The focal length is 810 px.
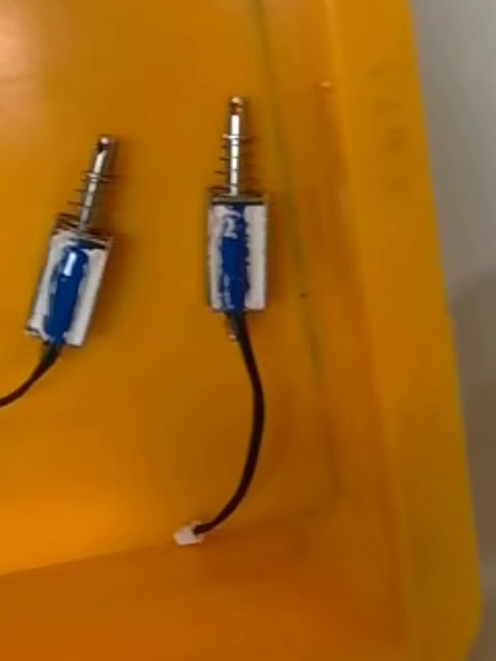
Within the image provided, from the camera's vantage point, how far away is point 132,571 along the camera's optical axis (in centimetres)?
23.4

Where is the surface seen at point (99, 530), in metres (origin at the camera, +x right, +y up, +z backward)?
(-0.044, -0.060, -0.239)

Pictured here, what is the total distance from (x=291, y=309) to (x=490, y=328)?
0.059 m

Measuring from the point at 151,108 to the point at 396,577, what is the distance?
0.130m

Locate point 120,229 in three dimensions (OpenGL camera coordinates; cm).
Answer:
(-3.4, 2.6, -21.7)

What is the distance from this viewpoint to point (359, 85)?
0.484 feet

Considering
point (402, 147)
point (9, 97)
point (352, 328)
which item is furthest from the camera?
point (9, 97)

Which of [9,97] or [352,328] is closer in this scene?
[352,328]

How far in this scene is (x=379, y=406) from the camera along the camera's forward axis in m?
0.165

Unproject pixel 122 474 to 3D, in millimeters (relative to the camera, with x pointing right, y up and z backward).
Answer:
(-37, -42, -235)

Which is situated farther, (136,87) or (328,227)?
(136,87)

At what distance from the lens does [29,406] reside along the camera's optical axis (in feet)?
0.747

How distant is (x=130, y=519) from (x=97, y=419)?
0.110 feet

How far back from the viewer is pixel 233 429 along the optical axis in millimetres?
234

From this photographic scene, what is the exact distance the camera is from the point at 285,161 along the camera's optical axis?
216 mm

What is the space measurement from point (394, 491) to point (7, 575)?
0.431 feet

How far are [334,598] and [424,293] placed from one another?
9.1cm

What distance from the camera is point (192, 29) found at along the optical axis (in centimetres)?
20.6

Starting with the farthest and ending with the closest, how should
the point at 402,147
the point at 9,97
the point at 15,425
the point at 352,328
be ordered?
the point at 15,425
the point at 9,97
the point at 352,328
the point at 402,147

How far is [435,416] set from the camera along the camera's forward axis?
16.6 cm

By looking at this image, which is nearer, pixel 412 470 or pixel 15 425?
pixel 412 470

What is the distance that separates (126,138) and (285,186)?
4.3 centimetres

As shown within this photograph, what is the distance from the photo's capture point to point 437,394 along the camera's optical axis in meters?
0.165
